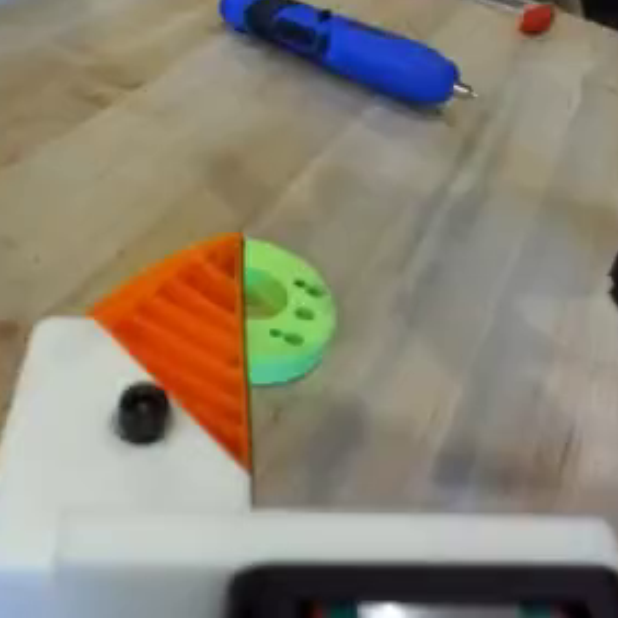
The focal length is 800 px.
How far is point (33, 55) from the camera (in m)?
0.579
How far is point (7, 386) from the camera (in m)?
0.344
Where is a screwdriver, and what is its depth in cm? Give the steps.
Location: (345, 44)
Endpoints: (333, 73), (354, 18)
Size in pixels = sqrt((354 - 333)^2 + (73 - 18)^2) = 59 px
Real size: about 4.6 cm
Distance from the camera = focal length * real size / size in pixels = 800 * 4.6 / 59 = 62.4 cm
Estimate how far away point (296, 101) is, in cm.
60.3
